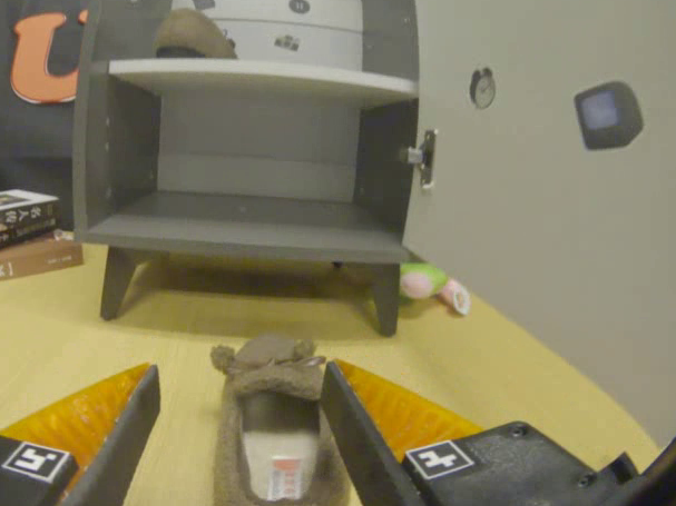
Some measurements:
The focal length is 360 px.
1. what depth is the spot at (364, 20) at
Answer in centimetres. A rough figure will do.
54 centimetres
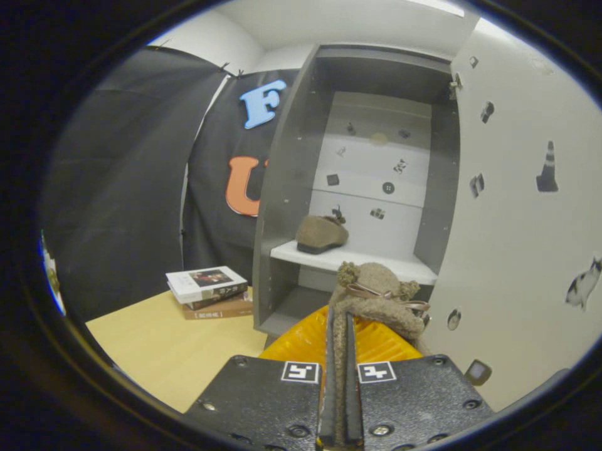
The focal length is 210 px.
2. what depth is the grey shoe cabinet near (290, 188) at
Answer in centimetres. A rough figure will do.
48 centimetres
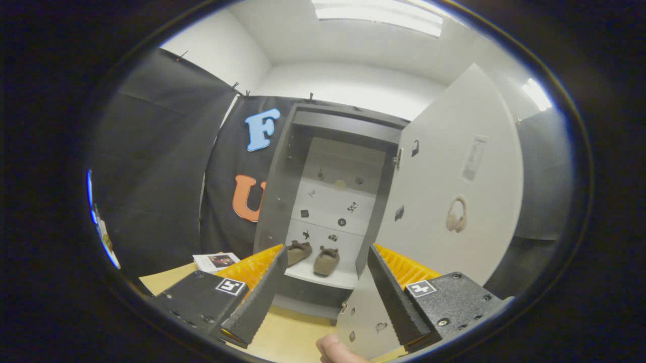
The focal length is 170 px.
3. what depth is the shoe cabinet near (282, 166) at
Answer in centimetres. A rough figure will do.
54 centimetres
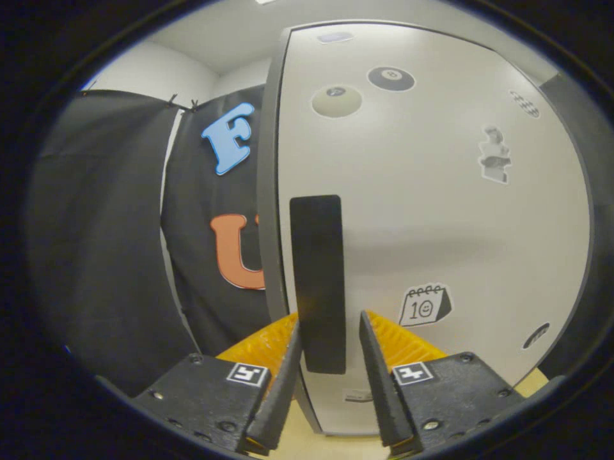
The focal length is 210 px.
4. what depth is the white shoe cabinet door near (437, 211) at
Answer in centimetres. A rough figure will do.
13 centimetres
